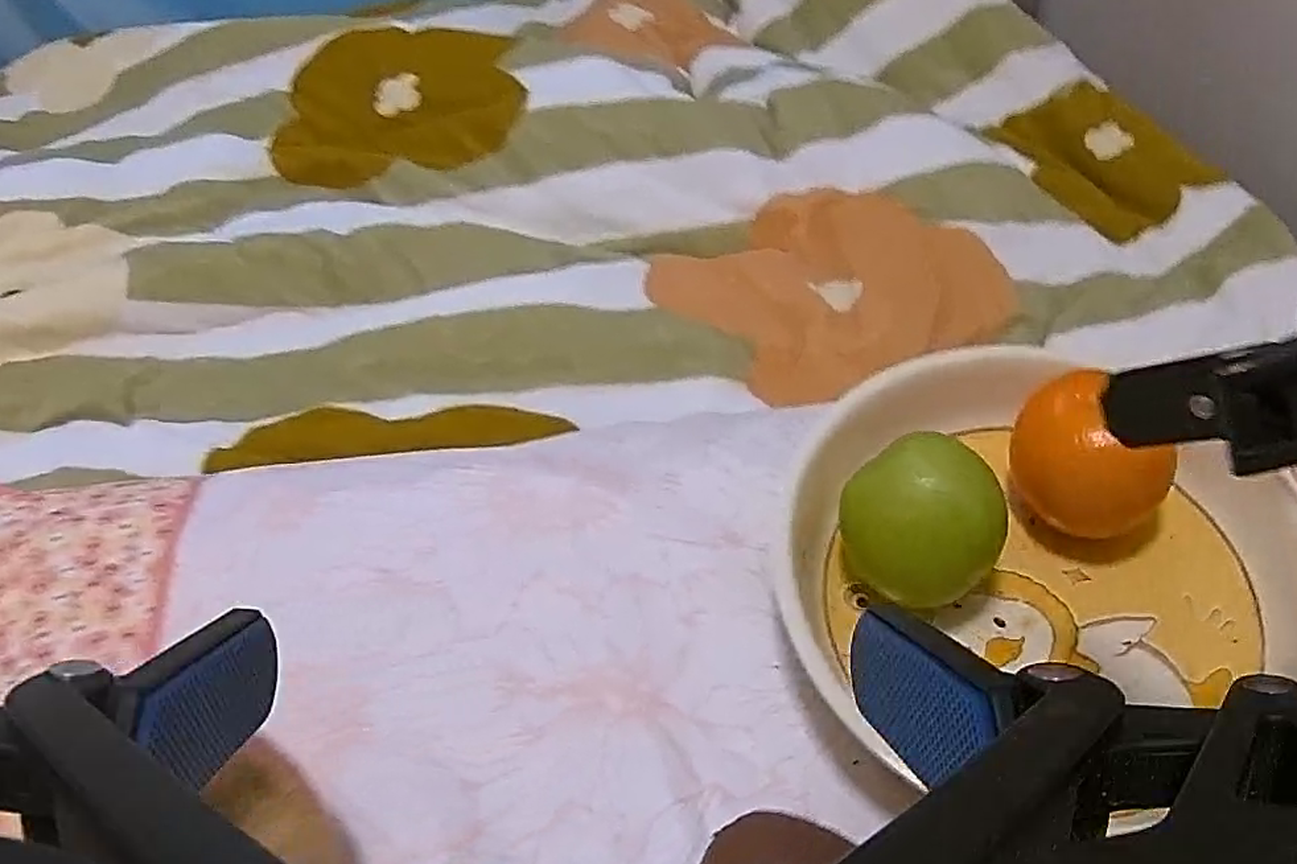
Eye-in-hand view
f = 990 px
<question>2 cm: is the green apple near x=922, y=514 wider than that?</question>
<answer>Yes.</answer>
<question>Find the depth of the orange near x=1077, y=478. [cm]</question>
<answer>About 29.4 cm from the camera.</answer>
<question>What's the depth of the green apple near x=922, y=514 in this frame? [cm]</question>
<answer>Its depth is about 27.9 cm.</answer>
